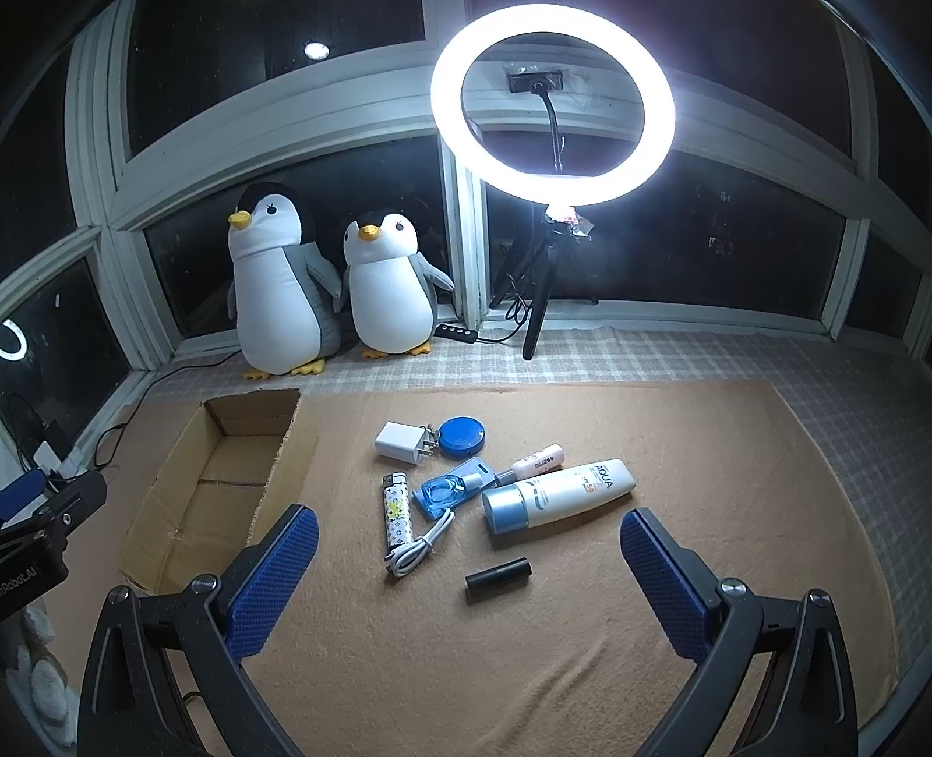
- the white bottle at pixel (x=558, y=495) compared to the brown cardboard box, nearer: the white bottle
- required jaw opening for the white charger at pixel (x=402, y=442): 38mm
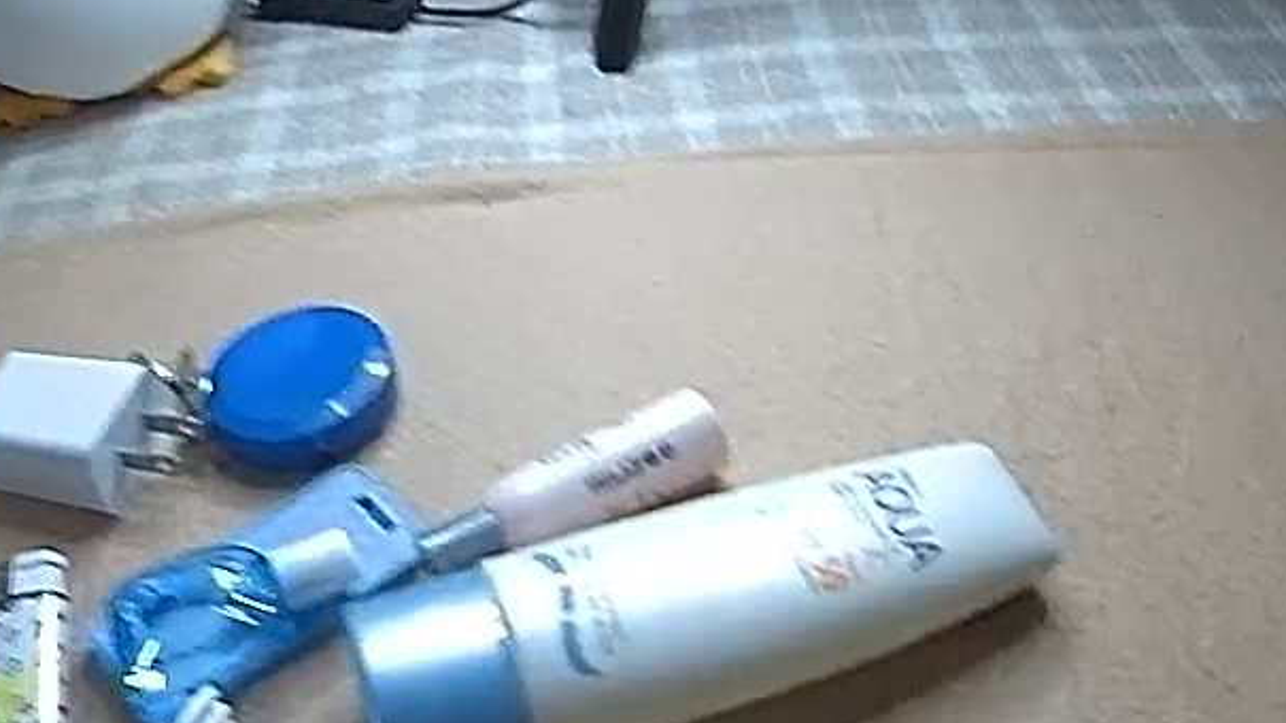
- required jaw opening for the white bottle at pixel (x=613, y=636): 41mm
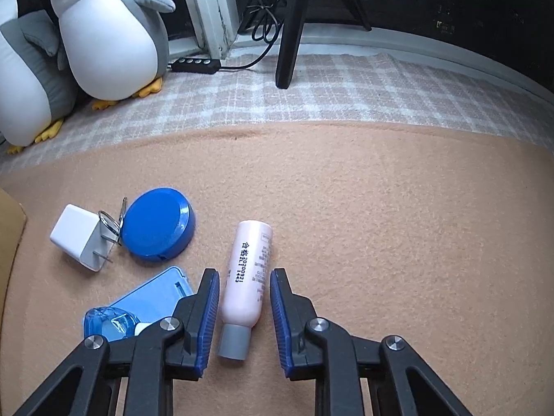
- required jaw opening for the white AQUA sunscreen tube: 19mm
